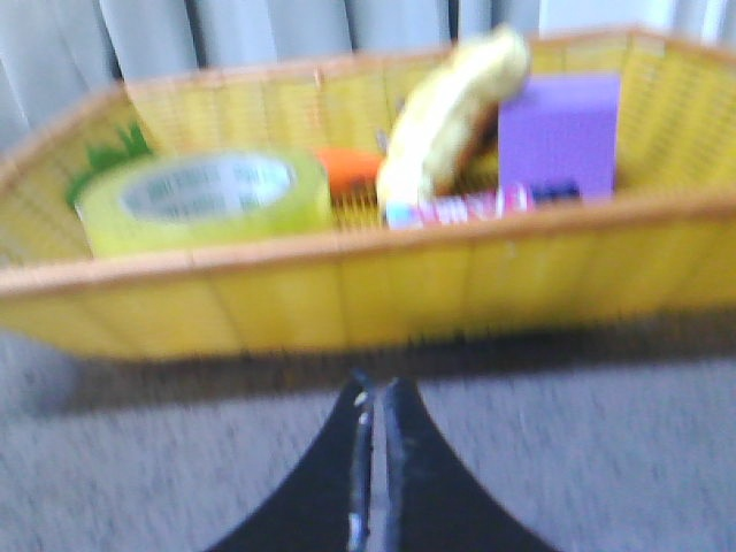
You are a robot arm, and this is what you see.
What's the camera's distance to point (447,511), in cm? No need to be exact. 7
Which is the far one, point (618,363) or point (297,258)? point (618,363)
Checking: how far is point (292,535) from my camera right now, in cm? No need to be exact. 6
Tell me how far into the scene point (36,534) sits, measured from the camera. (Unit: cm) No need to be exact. 18
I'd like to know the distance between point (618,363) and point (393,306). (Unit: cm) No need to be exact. 9
